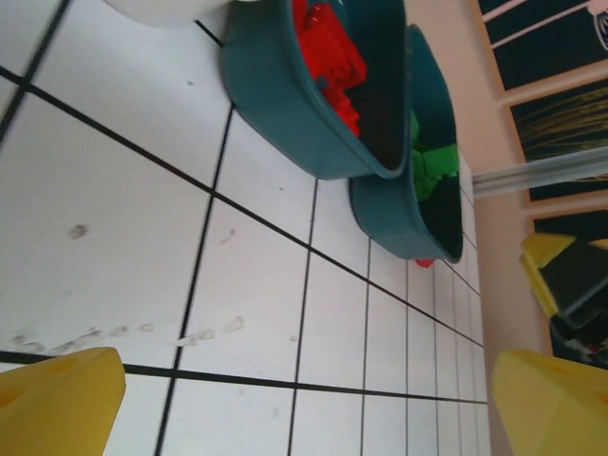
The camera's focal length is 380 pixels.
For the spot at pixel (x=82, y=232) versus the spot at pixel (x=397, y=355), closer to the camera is the spot at pixel (x=82, y=232).
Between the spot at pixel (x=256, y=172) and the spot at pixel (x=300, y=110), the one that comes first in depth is the spot at pixel (x=300, y=110).
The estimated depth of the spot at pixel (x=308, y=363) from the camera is 10.6 in.
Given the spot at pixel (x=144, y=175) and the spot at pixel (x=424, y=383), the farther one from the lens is the spot at pixel (x=424, y=383).
